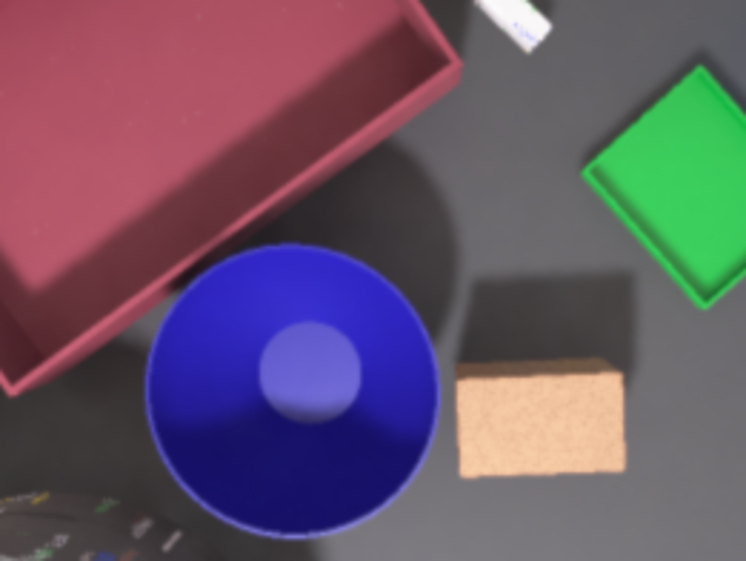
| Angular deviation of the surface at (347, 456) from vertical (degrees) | 37 |
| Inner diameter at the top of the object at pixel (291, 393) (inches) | 4.8 |
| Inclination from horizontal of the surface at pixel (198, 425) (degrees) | 60 |
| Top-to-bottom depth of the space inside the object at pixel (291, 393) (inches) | 2.4 |
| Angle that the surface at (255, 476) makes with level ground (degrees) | 58 |
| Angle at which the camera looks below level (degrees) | 86 |
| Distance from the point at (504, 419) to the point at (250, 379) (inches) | 4.9 |
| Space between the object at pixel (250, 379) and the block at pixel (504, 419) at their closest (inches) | 0.4 |
